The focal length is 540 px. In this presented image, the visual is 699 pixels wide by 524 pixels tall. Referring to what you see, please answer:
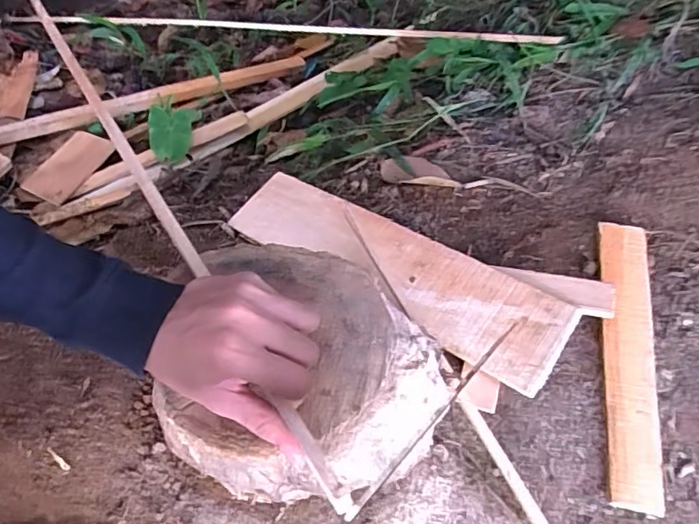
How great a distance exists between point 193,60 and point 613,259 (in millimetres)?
912

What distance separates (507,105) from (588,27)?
0.468ft

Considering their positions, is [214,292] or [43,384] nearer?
[214,292]

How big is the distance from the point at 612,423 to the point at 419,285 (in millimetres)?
215

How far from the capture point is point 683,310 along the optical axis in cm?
60.3

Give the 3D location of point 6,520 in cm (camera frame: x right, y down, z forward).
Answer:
(-30.9, 23.3, 45.7)

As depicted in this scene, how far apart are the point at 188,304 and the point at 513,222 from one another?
43.9cm

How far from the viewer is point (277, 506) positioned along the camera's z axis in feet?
1.56

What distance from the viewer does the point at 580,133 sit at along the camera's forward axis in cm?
71.8

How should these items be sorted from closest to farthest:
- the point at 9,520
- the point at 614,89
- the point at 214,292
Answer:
the point at 214,292, the point at 9,520, the point at 614,89

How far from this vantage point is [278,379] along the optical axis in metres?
0.31

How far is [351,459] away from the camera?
1.196 feet

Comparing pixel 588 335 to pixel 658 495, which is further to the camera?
pixel 588 335

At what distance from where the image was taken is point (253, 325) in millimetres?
317

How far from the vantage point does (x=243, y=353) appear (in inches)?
12.02

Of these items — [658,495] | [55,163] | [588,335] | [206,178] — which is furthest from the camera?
[55,163]

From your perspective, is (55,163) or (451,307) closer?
(451,307)

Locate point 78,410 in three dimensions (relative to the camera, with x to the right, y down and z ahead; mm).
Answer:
(-265, 145, 502)

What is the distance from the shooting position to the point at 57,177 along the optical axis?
0.90 meters

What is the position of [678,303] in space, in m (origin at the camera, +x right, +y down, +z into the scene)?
(0.334, 0.042, 0.607)

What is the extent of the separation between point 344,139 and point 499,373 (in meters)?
0.42

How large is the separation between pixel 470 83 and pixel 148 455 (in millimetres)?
641

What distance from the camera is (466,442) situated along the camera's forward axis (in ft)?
1.70
